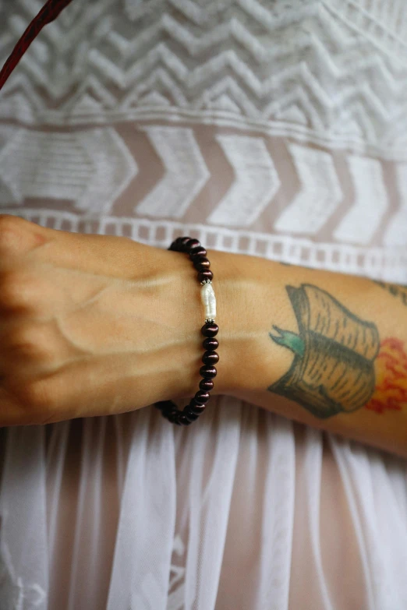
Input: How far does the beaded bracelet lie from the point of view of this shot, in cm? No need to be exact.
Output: 24 cm
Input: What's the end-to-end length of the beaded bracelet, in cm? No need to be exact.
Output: 7 cm
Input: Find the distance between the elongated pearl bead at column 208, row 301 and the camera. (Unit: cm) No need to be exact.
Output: 25 cm
